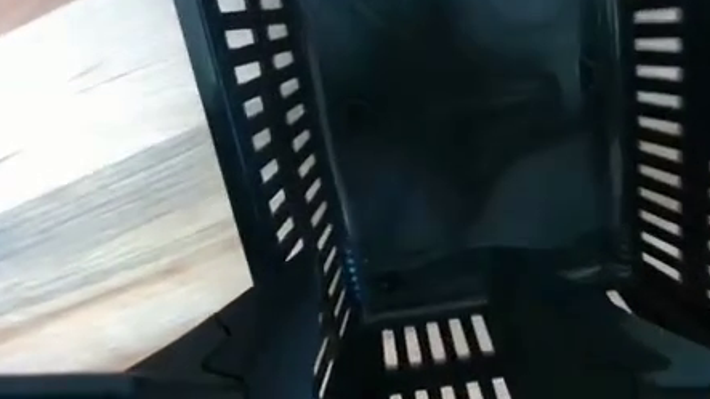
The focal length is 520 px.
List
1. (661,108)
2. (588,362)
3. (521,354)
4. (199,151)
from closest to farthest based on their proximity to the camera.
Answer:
(588,362)
(521,354)
(661,108)
(199,151)

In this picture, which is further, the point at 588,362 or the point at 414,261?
the point at 414,261

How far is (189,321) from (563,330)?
0.134 m

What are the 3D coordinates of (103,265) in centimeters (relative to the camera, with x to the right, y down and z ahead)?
(-8.2, 2.1, 16.8)

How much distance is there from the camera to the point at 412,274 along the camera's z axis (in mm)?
166

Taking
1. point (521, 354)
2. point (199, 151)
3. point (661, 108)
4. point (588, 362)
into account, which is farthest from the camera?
point (199, 151)

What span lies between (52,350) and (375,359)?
0.370 ft

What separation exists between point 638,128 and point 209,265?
135 mm

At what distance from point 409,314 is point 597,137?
0.260 feet

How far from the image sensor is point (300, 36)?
14.0 centimetres

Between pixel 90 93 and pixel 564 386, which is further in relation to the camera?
pixel 90 93

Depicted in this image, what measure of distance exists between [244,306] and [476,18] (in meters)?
0.103

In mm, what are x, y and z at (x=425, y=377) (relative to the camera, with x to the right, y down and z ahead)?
(21, 52, 153)

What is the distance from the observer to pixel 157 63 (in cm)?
14.6

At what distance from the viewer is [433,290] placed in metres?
0.167

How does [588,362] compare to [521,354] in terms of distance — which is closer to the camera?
[588,362]

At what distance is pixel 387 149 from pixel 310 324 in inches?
2.83

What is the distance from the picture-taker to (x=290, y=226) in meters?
0.123

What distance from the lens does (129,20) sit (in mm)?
142

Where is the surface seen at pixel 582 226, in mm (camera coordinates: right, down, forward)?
(70, 8, 159)

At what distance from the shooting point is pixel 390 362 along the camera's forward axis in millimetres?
159

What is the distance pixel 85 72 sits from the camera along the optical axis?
5.80 inches

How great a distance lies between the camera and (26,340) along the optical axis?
7.01 inches
